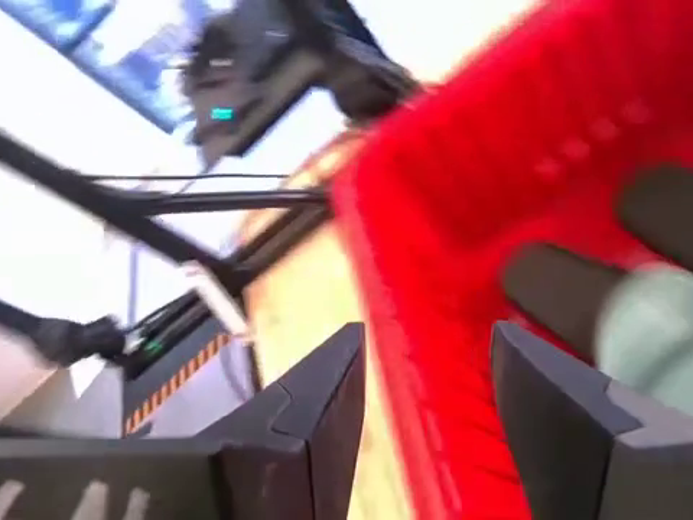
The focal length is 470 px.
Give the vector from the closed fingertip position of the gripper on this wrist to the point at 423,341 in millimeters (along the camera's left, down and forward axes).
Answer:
(-34, 38, 221)

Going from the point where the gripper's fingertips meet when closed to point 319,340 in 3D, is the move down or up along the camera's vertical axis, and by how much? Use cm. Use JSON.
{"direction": "down", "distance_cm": 8.5}

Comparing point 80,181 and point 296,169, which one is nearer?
point 80,181

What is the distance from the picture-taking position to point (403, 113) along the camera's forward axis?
417 mm

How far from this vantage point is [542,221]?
499 millimetres

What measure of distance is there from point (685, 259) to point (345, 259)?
40.8 cm

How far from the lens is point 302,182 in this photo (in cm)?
80.2

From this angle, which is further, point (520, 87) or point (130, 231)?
point (130, 231)

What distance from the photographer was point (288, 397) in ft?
0.235

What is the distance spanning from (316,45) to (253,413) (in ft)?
1.888

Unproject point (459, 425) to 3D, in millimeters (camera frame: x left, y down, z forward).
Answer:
(-72, 104, 294)

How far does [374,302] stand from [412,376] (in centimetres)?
6.1

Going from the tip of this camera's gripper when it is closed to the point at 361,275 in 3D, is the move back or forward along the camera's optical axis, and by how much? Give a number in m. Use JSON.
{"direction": "forward", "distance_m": 0.240}

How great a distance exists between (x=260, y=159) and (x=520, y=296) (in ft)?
2.055

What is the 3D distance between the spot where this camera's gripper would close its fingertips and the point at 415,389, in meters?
0.184

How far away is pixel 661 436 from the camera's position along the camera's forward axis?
2.21 inches

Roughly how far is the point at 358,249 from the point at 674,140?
35.1cm

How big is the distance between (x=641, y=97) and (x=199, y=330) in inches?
27.86

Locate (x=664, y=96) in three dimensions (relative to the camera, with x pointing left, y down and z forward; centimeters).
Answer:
(-32.1, -16.6, 44.9)

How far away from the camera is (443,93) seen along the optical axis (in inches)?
15.95

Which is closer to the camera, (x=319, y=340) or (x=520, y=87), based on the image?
(x=520, y=87)

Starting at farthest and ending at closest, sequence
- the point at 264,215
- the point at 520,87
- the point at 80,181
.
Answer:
the point at 264,215 → the point at 80,181 → the point at 520,87

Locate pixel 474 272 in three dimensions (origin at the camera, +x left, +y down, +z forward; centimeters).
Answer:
(-14.3, 1.4, 51.8)

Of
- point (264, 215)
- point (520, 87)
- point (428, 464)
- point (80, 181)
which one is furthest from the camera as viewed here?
point (264, 215)

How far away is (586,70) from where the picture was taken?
0.412 m

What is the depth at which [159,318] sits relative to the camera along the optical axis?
84.4 centimetres

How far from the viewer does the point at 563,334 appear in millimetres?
394
